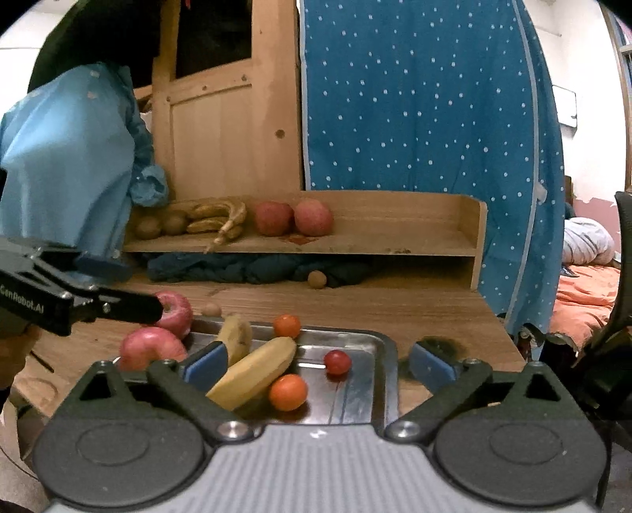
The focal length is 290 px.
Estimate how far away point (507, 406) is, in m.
0.055
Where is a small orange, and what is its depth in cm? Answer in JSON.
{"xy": [288, 392], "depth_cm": 22.0}
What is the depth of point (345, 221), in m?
0.519
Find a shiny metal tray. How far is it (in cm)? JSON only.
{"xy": [363, 396], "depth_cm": 24.0}
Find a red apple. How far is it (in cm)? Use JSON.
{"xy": [148, 344], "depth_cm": 22.3}
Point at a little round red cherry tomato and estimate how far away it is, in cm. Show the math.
Pixel: (336, 360)
Opposite edges: (325, 366), (350, 358)
Apparent span = sqrt((350 - 325)^2 + (366 - 358)^2) = 26 px
Actual span: about 2.5 cm
Distance from the camera = focal length * actual span / apparent span = 290 * 2.5 / 26 = 27.9 cm
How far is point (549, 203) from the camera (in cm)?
38.2
